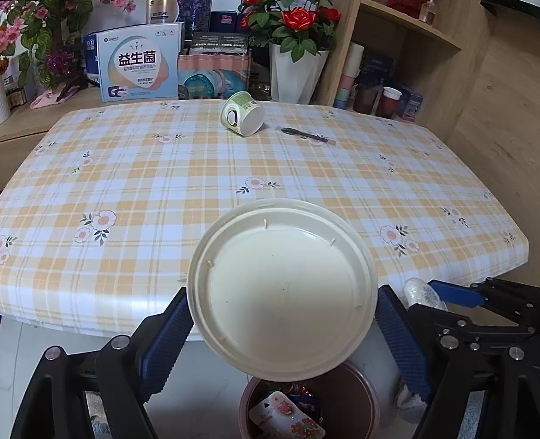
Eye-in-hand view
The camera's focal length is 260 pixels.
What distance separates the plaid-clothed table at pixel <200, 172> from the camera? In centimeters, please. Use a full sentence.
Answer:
The plaid-clothed table at pixel <200, 172> is at a depth of 41.5 centimetres.
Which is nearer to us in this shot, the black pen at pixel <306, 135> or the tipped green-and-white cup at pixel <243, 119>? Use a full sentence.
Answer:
The black pen at pixel <306, 135> and the tipped green-and-white cup at pixel <243, 119> differ in depth, and the closer of them is the tipped green-and-white cup.
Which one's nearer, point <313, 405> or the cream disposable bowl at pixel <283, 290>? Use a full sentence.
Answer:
Between point <313, 405> and the cream disposable bowl at pixel <283, 290>, the one that comes first in depth is the cream disposable bowl at pixel <283, 290>.
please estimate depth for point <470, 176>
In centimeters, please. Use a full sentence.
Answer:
Relative to the camera, point <470, 176> sits at a depth of 59.1 centimetres.
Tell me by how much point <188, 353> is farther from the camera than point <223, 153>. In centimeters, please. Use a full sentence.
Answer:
Relative to point <223, 153>, point <188, 353> is further back by 18.5 centimetres.
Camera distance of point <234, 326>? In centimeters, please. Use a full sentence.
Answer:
Relative to the camera, point <234, 326> sits at a depth of 11.4 centimetres.
